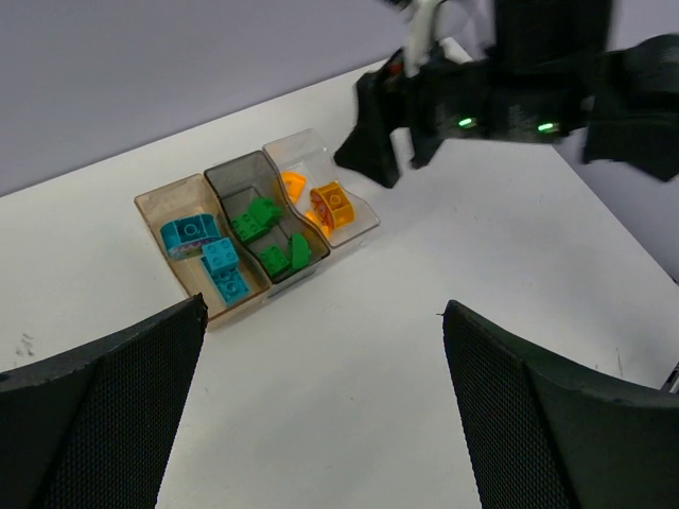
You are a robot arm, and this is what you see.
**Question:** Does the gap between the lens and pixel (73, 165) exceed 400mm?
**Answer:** Yes.

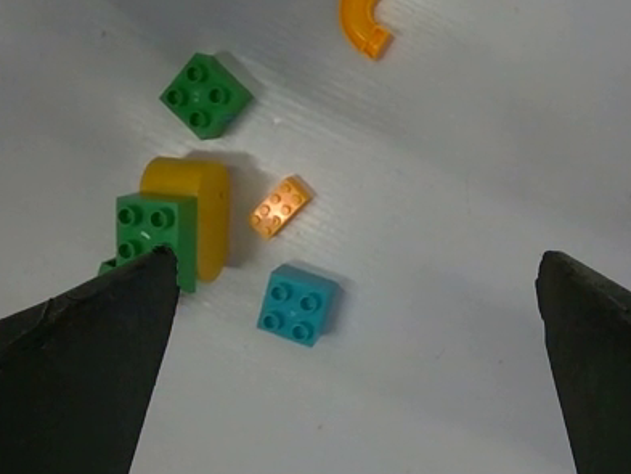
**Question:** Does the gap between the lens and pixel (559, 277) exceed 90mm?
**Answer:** Yes.

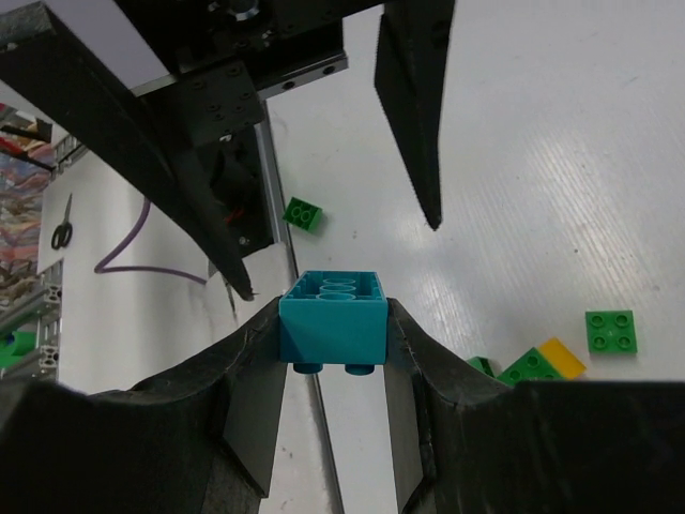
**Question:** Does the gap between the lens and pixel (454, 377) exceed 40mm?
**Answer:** Yes.

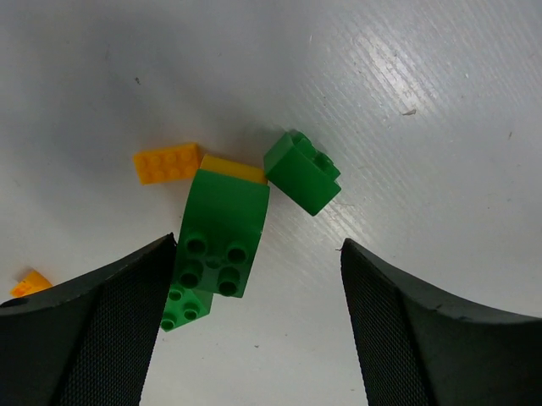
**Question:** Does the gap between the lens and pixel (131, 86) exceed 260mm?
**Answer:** No.

